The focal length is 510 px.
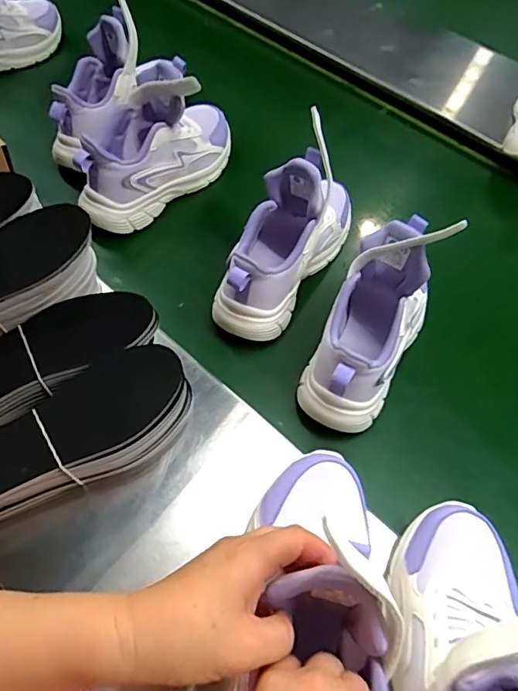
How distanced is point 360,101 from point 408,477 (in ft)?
2.010

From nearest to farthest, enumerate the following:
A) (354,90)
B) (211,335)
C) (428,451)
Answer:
(428,451) < (211,335) < (354,90)

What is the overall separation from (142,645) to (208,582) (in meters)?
0.041

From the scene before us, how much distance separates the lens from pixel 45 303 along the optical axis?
0.446 m

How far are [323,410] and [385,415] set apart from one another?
0.250ft

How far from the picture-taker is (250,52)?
0.905 m

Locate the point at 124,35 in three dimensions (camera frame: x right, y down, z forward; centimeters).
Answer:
(-16.1, -37.2, 61.2)

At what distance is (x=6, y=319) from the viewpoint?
434mm

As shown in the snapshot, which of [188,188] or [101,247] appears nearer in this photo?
[101,247]

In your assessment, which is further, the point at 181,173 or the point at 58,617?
the point at 181,173

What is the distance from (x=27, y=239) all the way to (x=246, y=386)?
9.95 inches

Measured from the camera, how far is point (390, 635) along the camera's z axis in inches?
10.75

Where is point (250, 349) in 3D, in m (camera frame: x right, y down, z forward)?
(-0.010, 0.005, 0.551)

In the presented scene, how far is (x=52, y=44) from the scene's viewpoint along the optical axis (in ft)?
2.573

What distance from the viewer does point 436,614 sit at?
1.068 feet

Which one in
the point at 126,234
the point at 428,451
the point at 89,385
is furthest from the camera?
the point at 126,234

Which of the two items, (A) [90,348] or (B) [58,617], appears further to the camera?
(A) [90,348]

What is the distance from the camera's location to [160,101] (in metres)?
0.598

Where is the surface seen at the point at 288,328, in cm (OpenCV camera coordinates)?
(3.3, -1.8, 56.1)

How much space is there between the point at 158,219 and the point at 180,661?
0.510 meters

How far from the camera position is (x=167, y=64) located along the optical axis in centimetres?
58.9

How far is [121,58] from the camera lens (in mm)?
626

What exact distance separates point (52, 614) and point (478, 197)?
2.395 ft
